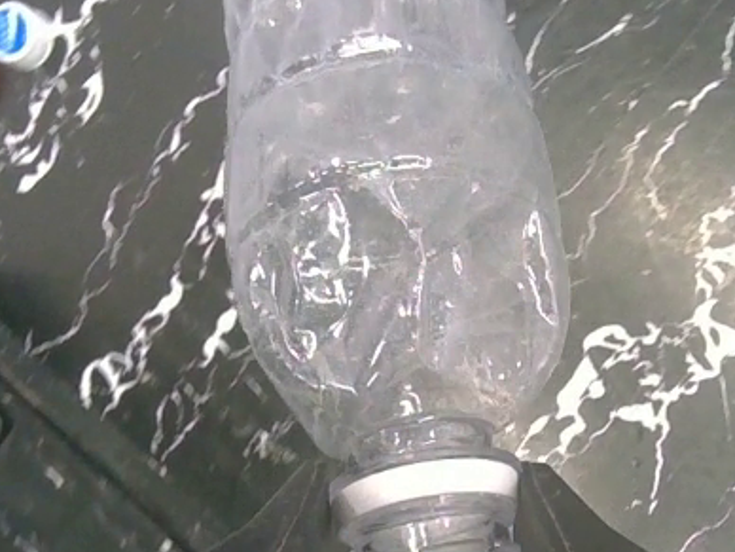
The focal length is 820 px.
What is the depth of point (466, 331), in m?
0.13
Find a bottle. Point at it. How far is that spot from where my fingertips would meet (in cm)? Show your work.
Where the fingertips would meet: pixel (430, 474), depth: about 14.9 cm
Bottle: pixel (396, 257), depth: about 13.0 cm
Ahead = object depth - fingertip depth = 13.0 - 14.9 = -1.9 cm
Right of the fingertips: about -0.5 cm
Down from the fingertips: about -3.7 cm
Distance = sqrt(ahead^2 + right^2 + down^2) = sqrt((-1.9)^2 + (-0.5)^2 + (-3.7)^2) = 4.2 cm
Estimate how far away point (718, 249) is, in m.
0.38
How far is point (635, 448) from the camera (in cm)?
39.2
